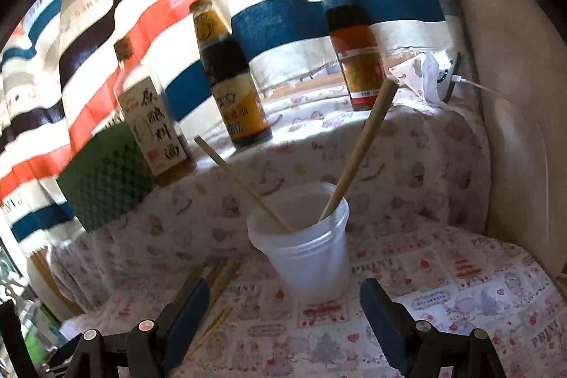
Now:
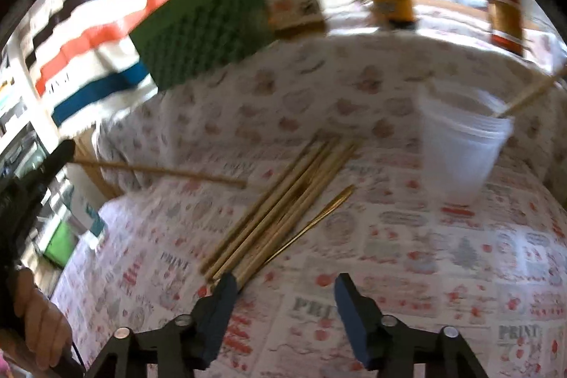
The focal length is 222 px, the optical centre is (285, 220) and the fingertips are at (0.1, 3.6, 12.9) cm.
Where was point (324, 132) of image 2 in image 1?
[213, 257]
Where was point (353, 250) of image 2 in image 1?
[224, 363]
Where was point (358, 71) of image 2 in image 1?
[218, 202]
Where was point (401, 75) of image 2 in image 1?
[255, 194]
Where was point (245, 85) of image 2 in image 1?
[144, 228]
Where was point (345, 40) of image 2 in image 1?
[202, 177]
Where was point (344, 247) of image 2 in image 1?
[218, 361]
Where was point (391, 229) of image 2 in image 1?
[255, 342]
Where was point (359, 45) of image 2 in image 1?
[213, 178]
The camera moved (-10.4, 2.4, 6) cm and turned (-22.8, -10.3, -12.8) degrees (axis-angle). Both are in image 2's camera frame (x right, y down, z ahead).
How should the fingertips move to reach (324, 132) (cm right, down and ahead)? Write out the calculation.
In image 1: (213, 257)
Lens distortion: too large to triangulate
Depth by eye ≈ 29.0 cm
Right of the camera ≈ 5.4 cm
Down from the camera ≈ -12.3 cm
From the fingertips = (right, down, depth) − fingertips = (5.4, -12.3, 29.0) − (0.1, 3.6, 12.9) = (5.3, -15.9, 16.1) cm
Between the fingers? no
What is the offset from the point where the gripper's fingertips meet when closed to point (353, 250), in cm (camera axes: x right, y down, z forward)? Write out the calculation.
In image 1: (224, 363)
Lens distortion: too large to triangulate
Depth by eye ≈ 18.1 cm
Right of the camera ≈ 5.8 cm
Down from the camera ≈ 2.5 cm
From the fingertips = (right, down, depth) − fingertips = (5.8, 2.5, 18.1) − (0.1, 3.6, 12.9) = (5.7, -1.1, 5.2) cm
Between the fingers? no
